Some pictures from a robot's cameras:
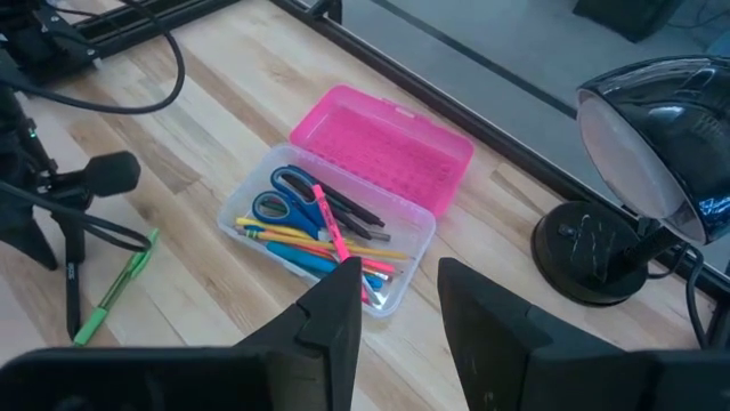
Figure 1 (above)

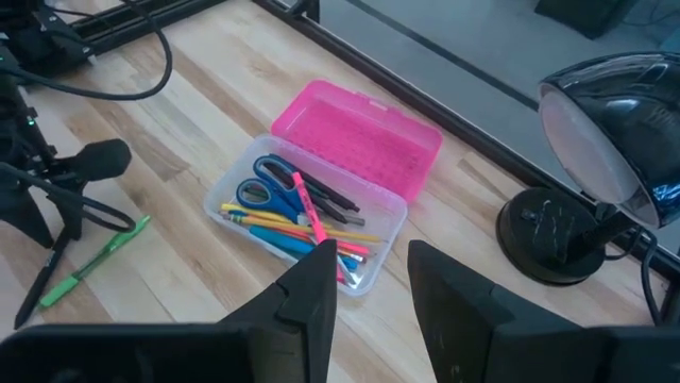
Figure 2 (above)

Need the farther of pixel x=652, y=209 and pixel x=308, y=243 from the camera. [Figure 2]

pixel x=308, y=243

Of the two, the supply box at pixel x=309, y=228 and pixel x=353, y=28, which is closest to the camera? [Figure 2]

supply box at pixel x=309, y=228

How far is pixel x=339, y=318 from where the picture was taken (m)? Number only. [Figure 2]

0.377

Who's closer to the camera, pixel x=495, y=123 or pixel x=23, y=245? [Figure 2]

pixel x=23, y=245

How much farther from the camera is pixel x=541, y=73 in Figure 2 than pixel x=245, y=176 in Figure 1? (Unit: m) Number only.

1.584

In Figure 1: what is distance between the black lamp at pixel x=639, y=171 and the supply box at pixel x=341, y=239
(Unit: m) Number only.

0.271

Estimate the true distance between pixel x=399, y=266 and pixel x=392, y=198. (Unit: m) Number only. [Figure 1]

0.078

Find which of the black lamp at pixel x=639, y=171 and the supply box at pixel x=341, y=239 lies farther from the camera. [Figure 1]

supply box

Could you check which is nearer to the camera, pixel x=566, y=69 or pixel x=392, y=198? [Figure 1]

pixel x=392, y=198

